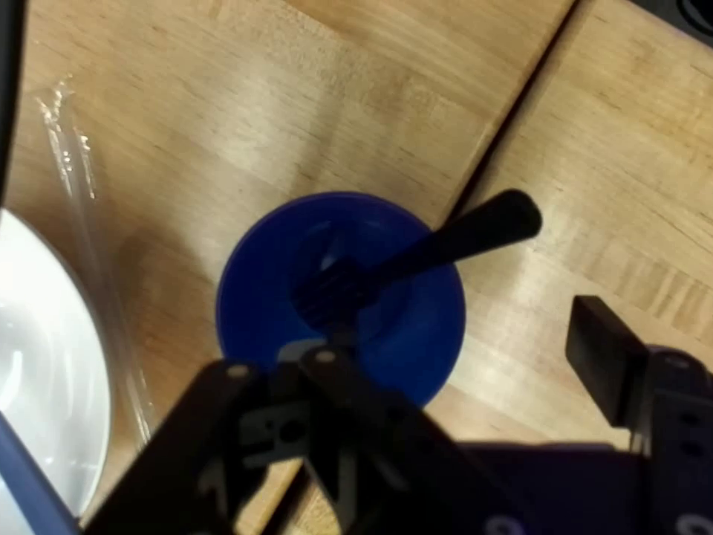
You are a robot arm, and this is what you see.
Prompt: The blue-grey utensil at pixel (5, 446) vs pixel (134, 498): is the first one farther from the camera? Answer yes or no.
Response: Yes.

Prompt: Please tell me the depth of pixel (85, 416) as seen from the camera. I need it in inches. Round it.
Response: 9in.

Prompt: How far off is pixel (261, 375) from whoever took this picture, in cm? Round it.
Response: 12cm.

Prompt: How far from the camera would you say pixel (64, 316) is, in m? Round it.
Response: 0.24m.

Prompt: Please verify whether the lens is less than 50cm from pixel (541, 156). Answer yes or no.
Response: Yes.

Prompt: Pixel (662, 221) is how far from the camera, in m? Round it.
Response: 0.27m.

